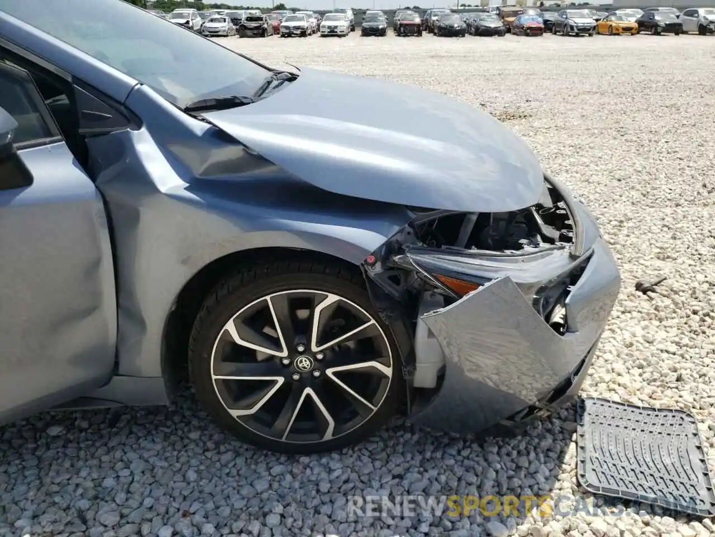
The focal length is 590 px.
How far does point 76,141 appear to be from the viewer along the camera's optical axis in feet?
6.60

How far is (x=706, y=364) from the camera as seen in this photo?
2.92 metres

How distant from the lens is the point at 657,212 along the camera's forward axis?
16.1 ft

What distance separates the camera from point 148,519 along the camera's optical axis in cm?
204

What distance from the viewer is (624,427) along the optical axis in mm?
2477

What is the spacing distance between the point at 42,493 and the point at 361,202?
156cm

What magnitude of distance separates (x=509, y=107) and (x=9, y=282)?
8.96m

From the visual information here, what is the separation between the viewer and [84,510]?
2078 mm

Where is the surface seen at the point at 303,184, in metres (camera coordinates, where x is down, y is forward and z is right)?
(-0.28, 2.01, -0.19)

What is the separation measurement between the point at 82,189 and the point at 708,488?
2.42 meters

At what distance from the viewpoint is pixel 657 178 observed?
580cm

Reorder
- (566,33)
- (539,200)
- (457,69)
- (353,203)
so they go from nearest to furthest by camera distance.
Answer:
(353,203) → (539,200) → (457,69) → (566,33)

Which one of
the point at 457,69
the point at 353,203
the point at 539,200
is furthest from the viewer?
the point at 457,69

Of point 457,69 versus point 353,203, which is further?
point 457,69

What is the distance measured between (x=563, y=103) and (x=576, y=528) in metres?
9.20

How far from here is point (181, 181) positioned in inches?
77.1

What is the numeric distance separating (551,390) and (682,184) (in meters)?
4.35

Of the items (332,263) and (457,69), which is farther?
(457,69)

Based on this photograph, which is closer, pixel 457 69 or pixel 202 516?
pixel 202 516

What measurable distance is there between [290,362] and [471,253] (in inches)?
29.9

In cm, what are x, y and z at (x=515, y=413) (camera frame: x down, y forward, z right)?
(55, 223, 59)

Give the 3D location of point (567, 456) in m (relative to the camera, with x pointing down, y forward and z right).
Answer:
(0.75, 2.35, 0.83)

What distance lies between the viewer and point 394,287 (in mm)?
2027
